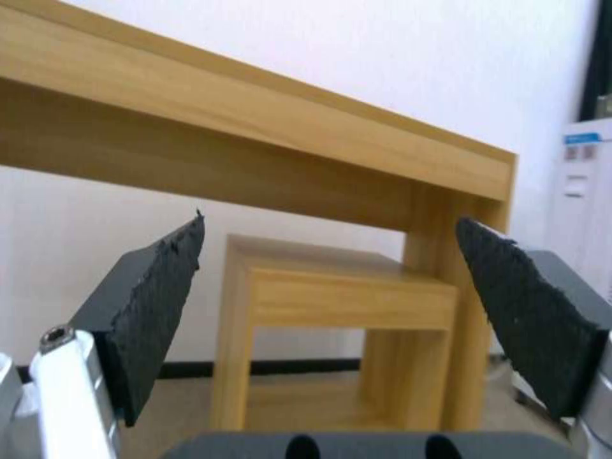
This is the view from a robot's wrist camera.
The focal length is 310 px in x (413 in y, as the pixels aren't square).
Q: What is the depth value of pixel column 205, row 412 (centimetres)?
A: 99.3 centimetres.
